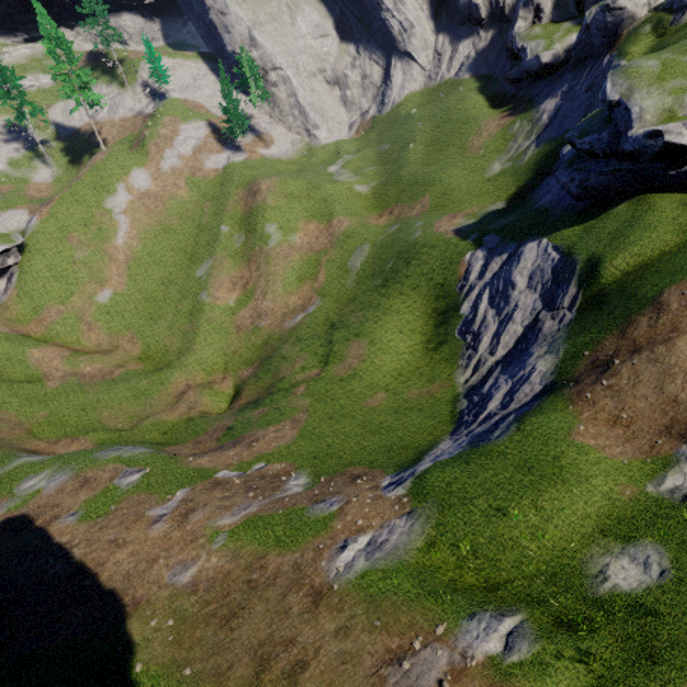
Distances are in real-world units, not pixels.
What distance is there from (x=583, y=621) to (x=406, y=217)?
151ft

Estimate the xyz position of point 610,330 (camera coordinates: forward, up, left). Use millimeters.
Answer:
(25422, 653, -14528)

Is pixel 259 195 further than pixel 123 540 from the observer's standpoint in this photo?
Yes

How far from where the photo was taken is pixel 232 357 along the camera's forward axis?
50522 mm

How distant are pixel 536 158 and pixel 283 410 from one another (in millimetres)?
35628

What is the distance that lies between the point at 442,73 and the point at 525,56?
16.0 m

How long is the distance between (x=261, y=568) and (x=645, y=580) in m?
15.0

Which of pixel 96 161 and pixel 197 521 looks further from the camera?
pixel 96 161

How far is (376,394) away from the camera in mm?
36125

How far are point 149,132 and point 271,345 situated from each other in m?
41.3

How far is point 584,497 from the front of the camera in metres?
18.1

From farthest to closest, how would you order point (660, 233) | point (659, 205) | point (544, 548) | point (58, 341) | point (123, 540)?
point (58, 341)
point (659, 205)
point (660, 233)
point (123, 540)
point (544, 548)

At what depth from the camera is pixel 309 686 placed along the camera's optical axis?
15.2 metres

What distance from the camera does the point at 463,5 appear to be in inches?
2650

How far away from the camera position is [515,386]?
28287mm

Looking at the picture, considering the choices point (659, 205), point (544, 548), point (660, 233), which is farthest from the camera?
point (659, 205)

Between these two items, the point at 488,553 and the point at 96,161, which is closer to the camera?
the point at 488,553

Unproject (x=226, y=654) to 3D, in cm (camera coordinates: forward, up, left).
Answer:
(1734, -1147, 429)

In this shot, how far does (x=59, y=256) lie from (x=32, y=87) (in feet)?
123

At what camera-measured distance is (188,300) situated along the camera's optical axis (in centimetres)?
5639

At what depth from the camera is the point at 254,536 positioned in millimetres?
22705

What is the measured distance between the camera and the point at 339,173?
220 ft

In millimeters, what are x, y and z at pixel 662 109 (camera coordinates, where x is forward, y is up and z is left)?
(27688, 13365, -18369)
